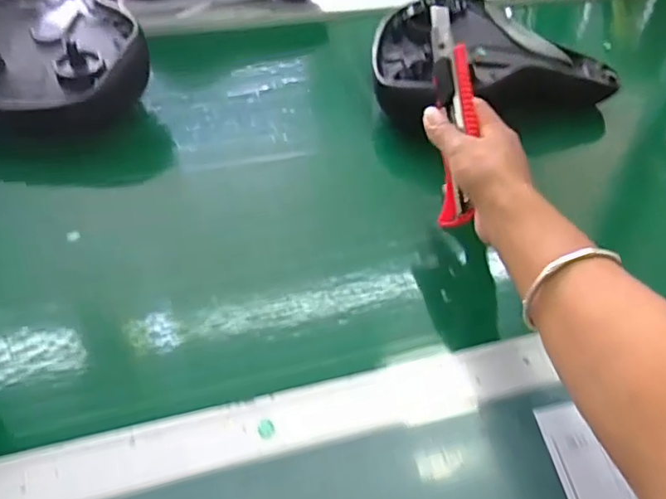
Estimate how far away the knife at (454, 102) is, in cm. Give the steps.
Edge pixels: (447, 8), (456, 227)
Actual size parallel to the image plane ≈ 16.8 cm
Size in the image = √((456 - 447)² + (227 - 8)²) = 219 px
Focal length ≈ 590 px
Depth = focal length · actual size / size in the image = 590 · 16.8 / 219 = 45.3 cm
